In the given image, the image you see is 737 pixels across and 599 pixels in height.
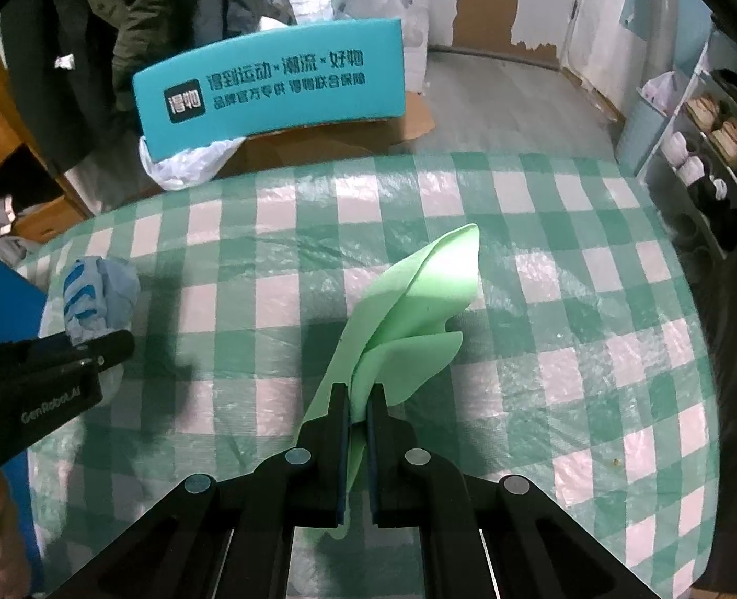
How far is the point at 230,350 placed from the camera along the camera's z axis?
0.194 m

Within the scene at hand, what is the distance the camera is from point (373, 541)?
0.474ft

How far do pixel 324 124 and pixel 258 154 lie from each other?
0.329 ft

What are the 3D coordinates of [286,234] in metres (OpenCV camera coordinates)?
(-0.058, -0.046, 0.219)

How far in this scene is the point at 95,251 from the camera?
8.47 inches

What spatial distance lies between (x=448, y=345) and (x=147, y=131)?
44.5cm

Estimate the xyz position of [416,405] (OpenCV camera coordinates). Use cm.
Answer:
(2.9, 6.2, 18.0)

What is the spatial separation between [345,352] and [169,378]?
0.457 ft

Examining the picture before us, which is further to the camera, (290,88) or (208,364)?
(290,88)

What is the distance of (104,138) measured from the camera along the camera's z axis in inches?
13.75

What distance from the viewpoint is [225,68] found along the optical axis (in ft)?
0.922

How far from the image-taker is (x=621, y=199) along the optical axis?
0.214m

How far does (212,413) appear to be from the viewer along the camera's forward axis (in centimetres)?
17.7

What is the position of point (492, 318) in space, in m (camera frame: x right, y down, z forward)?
(0.080, 0.011, 0.198)

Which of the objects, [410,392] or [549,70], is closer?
[410,392]

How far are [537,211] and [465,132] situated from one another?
0.761 metres

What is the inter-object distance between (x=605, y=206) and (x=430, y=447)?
24.1 centimetres

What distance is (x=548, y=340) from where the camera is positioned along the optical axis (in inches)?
7.43

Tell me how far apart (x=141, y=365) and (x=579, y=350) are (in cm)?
30.7

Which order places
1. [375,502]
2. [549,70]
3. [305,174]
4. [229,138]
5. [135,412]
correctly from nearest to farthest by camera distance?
[375,502]
[135,412]
[305,174]
[229,138]
[549,70]

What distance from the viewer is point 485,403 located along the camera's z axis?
178 millimetres

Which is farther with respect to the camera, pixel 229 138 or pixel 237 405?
pixel 229 138

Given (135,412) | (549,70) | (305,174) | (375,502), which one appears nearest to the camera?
(375,502)
